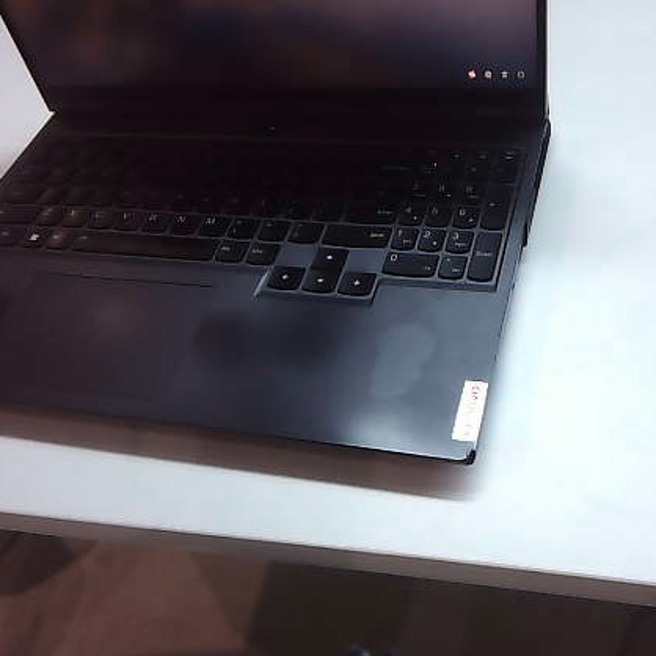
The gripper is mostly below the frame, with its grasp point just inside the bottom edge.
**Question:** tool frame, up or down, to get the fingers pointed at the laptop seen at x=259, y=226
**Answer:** down

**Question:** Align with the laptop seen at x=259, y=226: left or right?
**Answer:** left

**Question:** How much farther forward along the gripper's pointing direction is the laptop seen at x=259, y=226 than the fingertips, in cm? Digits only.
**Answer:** 33.8

